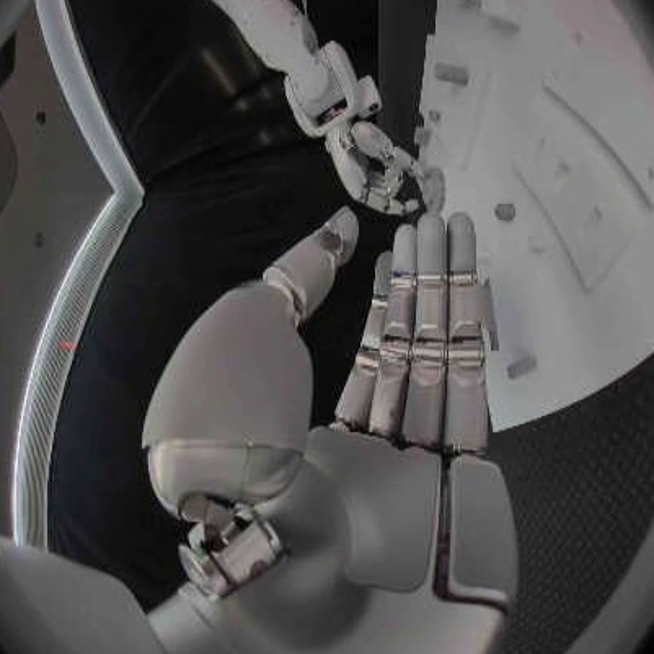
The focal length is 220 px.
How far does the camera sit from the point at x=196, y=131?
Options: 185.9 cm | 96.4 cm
96.4 cm
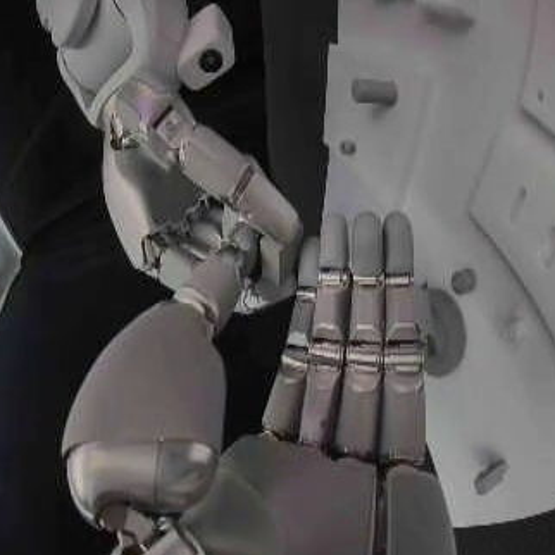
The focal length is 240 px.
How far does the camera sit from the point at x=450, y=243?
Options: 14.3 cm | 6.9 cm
14.3 cm
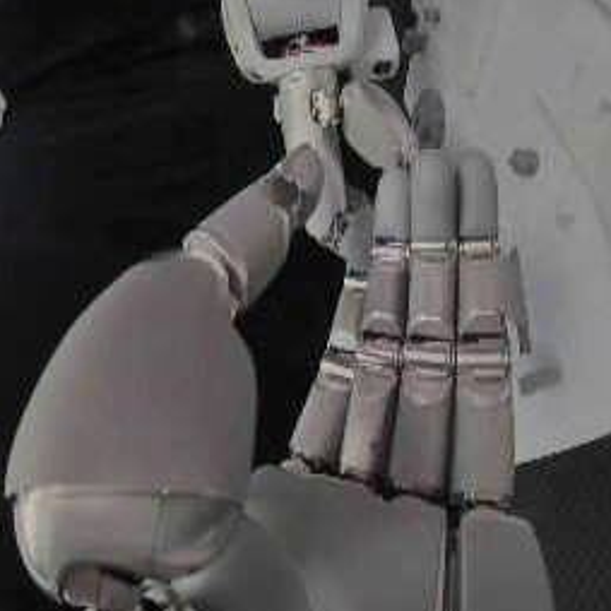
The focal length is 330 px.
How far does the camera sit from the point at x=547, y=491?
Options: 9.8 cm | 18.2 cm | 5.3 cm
18.2 cm
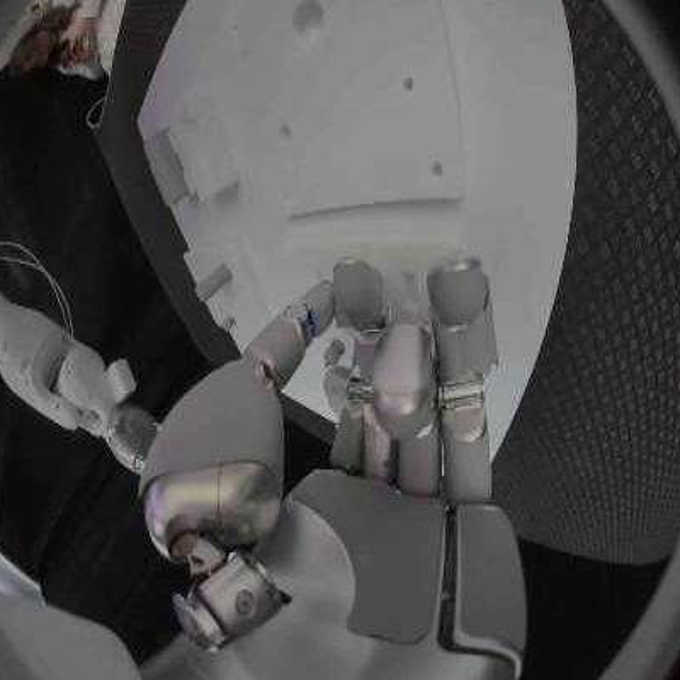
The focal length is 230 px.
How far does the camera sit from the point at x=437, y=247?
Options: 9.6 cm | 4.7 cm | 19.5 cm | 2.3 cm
9.6 cm
